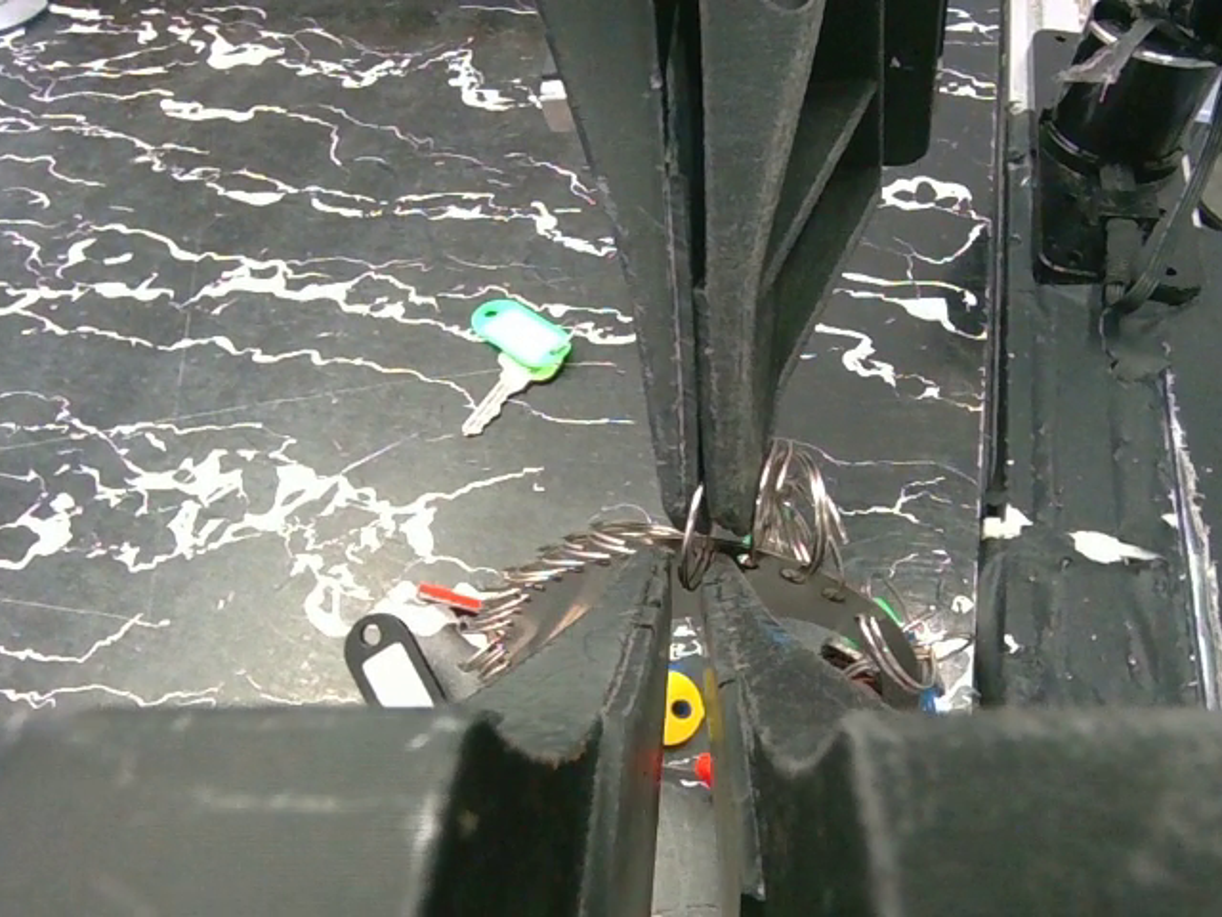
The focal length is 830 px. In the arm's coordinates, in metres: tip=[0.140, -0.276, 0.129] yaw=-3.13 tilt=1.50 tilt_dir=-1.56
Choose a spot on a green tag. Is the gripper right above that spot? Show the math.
Green tag: at (510, 325)
Spot straight below the gripper: (682, 564)
Error right in the image ~ -0.071 m
Error up in the image ~ 0.169 m
Image right, in the arm's axes = (cos(yaw), sin(yaw)) = (cos(-3.13), sin(-3.13)) = (-1.000, -0.012)
Image up, in the arm's axes = (-sin(yaw), cos(yaw)) = (0.012, -1.000)
Move = error right * image right + error up * image up = -0.071 * (-1.000, -0.012) + 0.169 * (0.012, -1.000) = (0.073, -0.168) m
New position = tip + move = (0.140, -0.276) + (0.073, -0.168) = (0.213, -0.444) m
Distance to move = sqrt(0.073**2 + (-0.168)**2) = 0.183 m
Lined up (within 0.02 m)? 0.183 >= 0.02, so no
